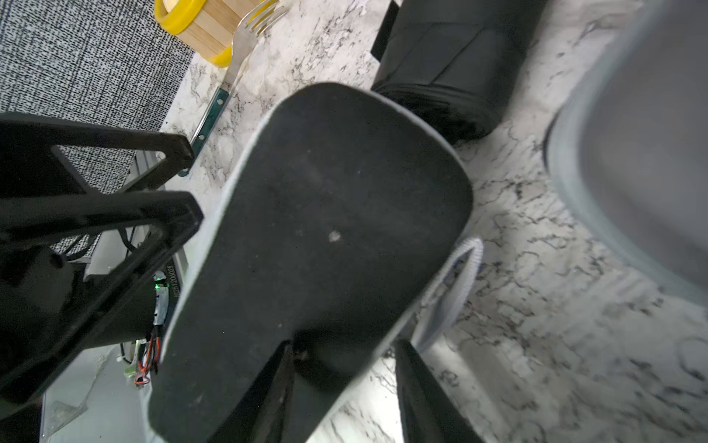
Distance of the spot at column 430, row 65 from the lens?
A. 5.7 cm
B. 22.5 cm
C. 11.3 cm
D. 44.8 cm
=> C
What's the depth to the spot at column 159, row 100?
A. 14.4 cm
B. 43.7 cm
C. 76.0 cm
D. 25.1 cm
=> B
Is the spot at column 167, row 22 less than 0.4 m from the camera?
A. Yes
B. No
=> A
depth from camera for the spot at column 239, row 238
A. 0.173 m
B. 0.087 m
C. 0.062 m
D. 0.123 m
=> B
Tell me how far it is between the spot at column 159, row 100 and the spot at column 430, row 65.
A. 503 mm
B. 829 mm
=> A
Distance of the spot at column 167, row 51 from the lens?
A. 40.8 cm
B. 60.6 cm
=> A
